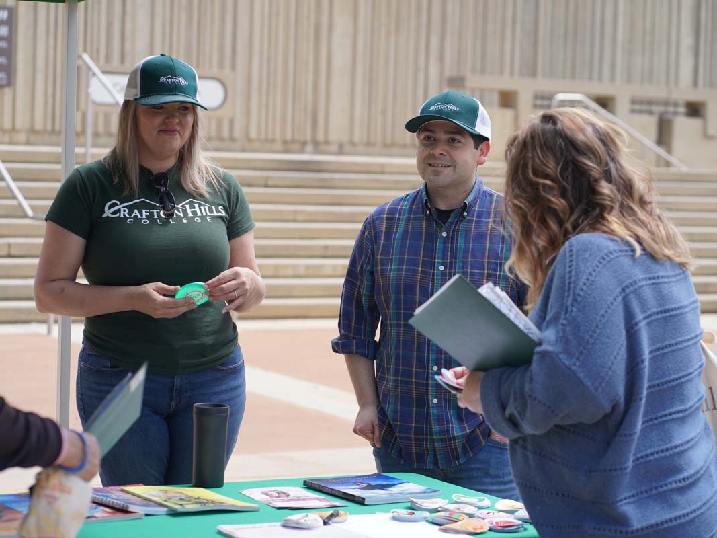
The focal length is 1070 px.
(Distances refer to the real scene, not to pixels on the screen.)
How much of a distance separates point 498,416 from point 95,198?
152cm

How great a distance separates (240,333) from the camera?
9155mm

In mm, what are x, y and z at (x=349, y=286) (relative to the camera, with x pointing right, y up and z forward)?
(-25, -52, 3117)

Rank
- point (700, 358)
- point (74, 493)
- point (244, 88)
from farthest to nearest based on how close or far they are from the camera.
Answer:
point (244, 88) > point (700, 358) > point (74, 493)

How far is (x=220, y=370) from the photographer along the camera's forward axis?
10.1ft

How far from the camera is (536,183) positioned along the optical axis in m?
1.98

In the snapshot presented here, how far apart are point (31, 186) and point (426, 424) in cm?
873

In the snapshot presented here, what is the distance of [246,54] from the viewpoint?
49.2 ft

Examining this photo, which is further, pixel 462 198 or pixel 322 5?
pixel 322 5

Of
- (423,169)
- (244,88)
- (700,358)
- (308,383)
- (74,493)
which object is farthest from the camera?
(244,88)

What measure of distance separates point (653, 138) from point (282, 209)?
7052mm

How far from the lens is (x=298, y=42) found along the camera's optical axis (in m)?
15.2

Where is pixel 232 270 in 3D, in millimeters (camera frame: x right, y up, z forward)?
(-353, -3, 2987)

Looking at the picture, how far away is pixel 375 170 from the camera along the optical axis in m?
13.3

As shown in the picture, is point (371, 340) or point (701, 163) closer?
point (371, 340)

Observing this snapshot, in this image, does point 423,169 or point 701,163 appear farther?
point 701,163

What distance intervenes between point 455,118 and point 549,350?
4.04 feet

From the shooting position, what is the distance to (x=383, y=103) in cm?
1591

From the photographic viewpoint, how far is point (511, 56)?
1662 cm

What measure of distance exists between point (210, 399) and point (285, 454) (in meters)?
2.51

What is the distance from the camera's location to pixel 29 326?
29.7 feet

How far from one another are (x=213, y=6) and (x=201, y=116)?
12.0 meters

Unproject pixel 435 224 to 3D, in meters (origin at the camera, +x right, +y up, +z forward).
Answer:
(0.22, 0.13, 3.00)
